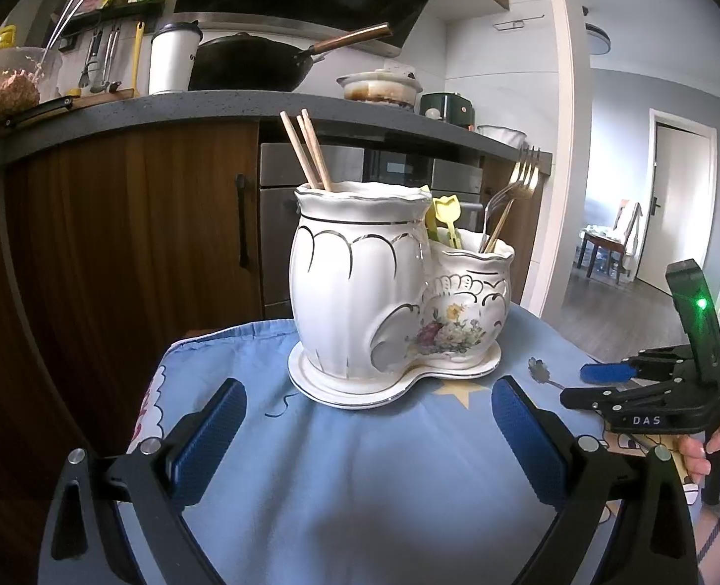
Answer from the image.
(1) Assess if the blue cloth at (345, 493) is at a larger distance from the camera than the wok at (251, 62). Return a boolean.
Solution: False
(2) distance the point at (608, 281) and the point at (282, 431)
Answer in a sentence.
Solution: A straight line from the point at (608, 281) to the point at (282, 431) would be 134.5 in long.
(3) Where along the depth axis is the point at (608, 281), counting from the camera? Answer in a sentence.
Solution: The point at (608, 281) lies at roughly 93.6 in from the camera.
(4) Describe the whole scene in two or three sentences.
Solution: A white ceramic utensil holder with a floral decoration stands on a blue cloth, with chopsticks, forks and yellow utensils in it. Behind it is a kitchen counter with a dark pan and other kitchenware, and a doorway on the right leads to a room with a chair and a white door. Black gripper jaws with blue pads show at the bottom, and another handheld gripper is on the right.
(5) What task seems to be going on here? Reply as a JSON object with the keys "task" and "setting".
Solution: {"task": "sorting or placing utensils in a holder", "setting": "kitchen"}
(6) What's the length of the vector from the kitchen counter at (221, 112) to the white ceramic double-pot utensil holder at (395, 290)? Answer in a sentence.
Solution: From the kitchen counter at (221, 112) to the white ceramic double-pot utensil holder at (395, 290) it is 15.5 in.
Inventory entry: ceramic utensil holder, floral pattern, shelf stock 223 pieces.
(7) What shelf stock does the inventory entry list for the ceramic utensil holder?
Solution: 223 pieces
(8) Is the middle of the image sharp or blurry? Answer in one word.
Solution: Sharp
